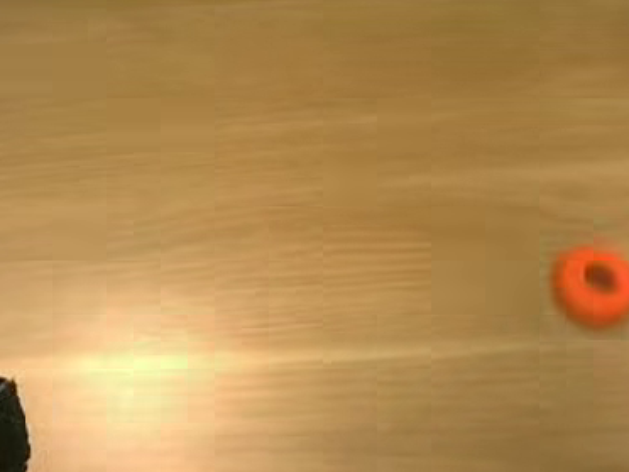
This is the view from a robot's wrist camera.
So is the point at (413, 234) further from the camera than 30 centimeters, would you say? yes
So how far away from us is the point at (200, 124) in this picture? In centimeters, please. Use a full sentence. The point at (200, 124) is at a depth of 42.2 centimeters.
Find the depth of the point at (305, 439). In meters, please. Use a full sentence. The point at (305, 439) appears at a camera distance of 0.311 meters.
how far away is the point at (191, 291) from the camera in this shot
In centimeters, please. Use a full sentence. The depth of the point at (191, 291) is 35.4 centimeters.
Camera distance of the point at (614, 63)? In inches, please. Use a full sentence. From the lens, the point at (614, 63) is about 17.9 inches away.
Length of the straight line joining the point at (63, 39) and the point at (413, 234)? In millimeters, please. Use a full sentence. The segment joining the point at (63, 39) and the point at (413, 234) has a length of 291 millimeters.
